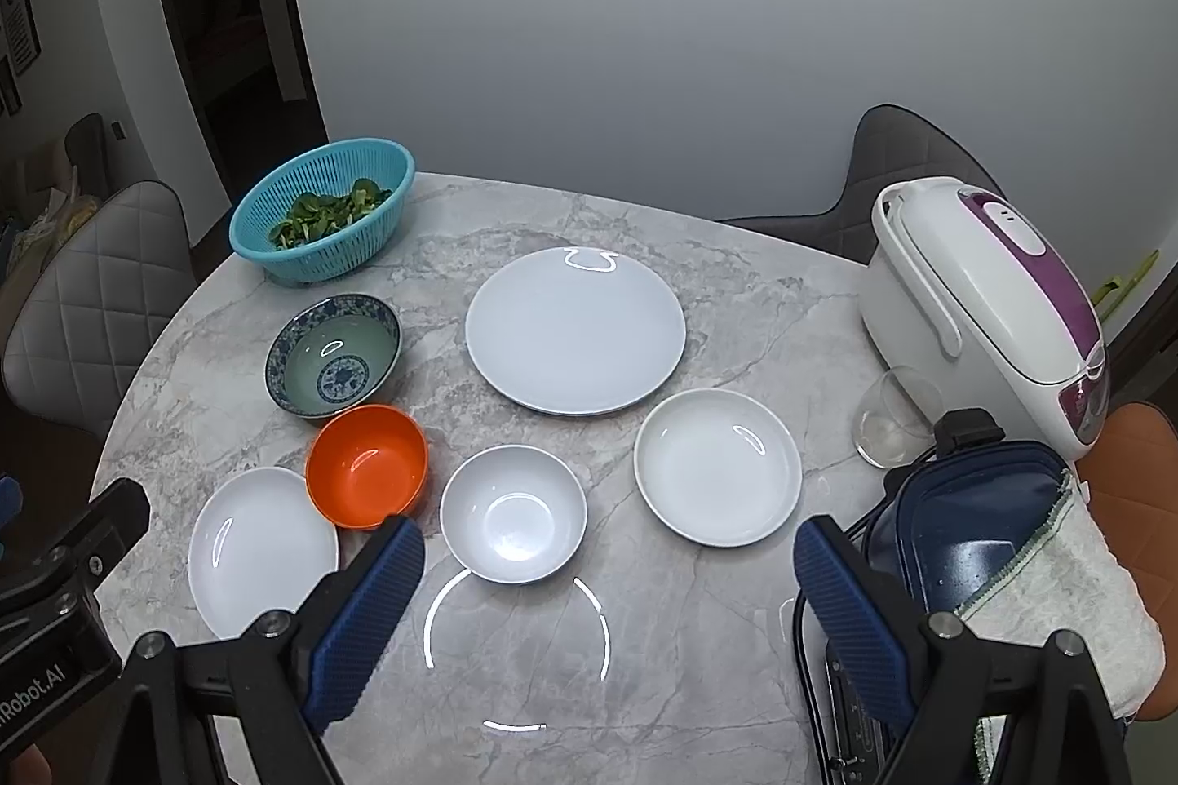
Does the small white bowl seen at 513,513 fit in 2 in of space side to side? No.
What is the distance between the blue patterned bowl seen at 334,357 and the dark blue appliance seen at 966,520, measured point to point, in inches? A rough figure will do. 23 in.
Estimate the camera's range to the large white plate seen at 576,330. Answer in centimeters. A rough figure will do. 51 cm.
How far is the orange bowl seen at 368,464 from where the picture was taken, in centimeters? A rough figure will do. 41 cm.
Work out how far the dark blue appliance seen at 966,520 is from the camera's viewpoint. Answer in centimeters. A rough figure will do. 25 cm.
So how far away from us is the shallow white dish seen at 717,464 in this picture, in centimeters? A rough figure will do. 44 cm.
